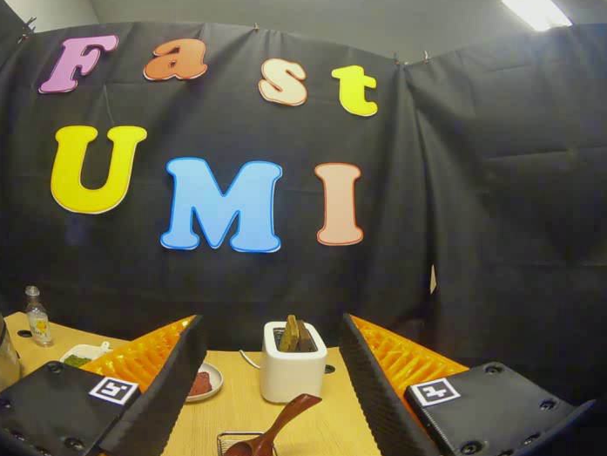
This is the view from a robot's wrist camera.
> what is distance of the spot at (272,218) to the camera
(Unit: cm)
90.0 centimeters
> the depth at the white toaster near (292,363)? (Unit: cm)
48.7 centimeters
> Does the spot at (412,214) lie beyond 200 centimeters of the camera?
no
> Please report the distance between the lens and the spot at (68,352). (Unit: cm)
48.0 centimeters
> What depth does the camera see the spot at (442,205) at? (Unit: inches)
37.2 inches
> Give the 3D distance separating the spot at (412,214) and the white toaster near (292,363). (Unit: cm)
77.1 centimeters
